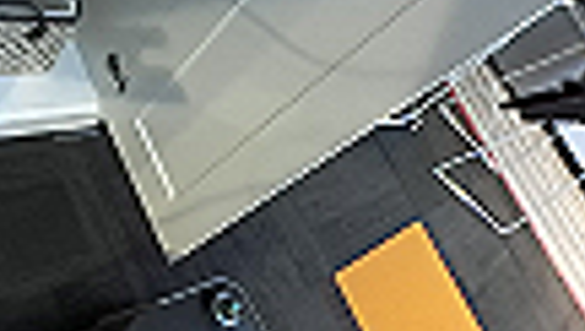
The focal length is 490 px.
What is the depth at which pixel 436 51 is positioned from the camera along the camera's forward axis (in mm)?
646

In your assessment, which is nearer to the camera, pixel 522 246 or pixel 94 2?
pixel 94 2

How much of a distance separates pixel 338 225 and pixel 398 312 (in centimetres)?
33.2

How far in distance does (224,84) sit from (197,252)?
1.609ft

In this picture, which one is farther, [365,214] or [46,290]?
[365,214]

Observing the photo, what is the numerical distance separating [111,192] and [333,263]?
2.282 ft

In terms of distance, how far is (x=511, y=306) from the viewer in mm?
2064

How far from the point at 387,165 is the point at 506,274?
0.779m

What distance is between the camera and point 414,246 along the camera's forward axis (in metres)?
1.789

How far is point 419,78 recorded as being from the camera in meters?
0.666

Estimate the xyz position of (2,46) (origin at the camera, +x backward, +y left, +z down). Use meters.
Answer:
(-0.902, 0.543, -0.223)

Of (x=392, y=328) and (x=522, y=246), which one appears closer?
(x=392, y=328)

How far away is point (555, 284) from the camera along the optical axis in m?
2.476

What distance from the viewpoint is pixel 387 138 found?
2.070m

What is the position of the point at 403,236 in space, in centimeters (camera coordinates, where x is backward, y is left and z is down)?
(-178.4, -40.6, 25.8)

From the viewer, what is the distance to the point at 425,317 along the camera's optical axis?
5.342ft

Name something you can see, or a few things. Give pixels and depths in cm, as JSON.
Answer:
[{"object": "orange panel", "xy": [414, 312], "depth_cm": 160.2}, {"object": "wardrobe door", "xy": [284, 40], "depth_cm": 78.0}]

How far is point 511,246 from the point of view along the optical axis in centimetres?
235.0
